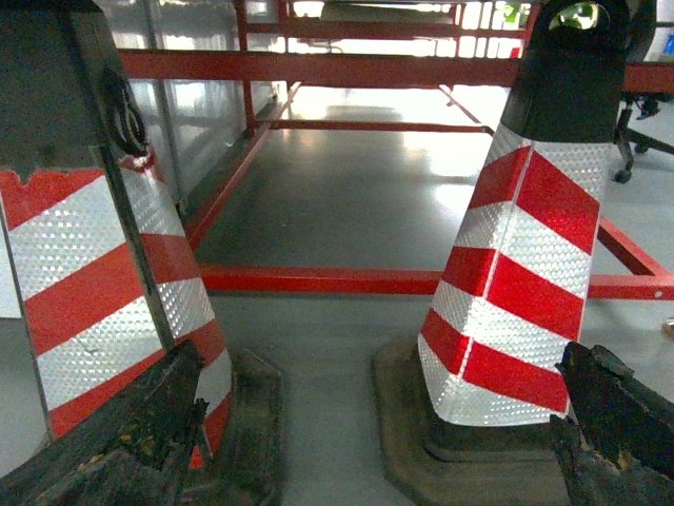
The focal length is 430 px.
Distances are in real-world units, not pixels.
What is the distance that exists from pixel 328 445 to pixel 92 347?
1.321ft

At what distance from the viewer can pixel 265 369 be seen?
0.756 m

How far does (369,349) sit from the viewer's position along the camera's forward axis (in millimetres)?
885

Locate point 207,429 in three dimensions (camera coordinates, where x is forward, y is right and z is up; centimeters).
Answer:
(54.6, -17.9, -21.5)

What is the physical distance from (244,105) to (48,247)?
69.85 inches

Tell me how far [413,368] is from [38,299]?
58.7cm

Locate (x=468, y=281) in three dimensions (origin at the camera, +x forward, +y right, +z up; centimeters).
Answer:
(57.0, 16.2, -2.6)

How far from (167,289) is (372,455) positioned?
424 millimetres

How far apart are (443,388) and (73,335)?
0.472 m

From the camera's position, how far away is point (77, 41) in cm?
35.2

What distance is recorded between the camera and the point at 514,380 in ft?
1.930

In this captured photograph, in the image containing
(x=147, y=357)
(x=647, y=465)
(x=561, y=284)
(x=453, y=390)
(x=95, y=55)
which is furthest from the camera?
(x=453, y=390)

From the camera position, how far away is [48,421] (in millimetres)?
467

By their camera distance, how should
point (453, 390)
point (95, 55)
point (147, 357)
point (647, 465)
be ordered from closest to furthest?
point (647, 465) → point (95, 55) → point (147, 357) → point (453, 390)

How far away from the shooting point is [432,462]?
645 millimetres

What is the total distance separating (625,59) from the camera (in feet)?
1.445

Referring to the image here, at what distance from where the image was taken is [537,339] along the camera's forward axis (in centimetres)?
56.4

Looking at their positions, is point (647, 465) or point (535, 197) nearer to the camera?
point (647, 465)

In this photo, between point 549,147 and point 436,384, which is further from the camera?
point 436,384

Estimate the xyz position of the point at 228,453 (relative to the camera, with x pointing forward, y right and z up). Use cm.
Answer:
(60.6, -17.0, -27.3)

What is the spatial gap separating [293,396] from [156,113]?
0.818m

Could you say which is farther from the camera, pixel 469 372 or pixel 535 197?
pixel 469 372

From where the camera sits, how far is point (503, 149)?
0.514 m
